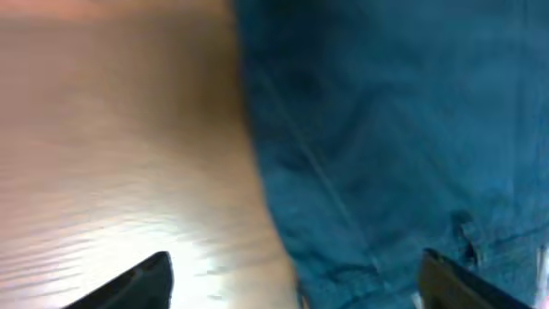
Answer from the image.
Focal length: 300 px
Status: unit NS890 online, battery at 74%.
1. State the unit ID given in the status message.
NS890
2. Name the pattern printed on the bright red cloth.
The cloth is blue, with no printed pattern visible.
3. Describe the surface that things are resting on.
A brown, glossy, wood-like surface
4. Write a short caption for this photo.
Blue fabric on a shiny wooden surface
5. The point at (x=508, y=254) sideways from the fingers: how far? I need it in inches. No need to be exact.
Right 7 in.
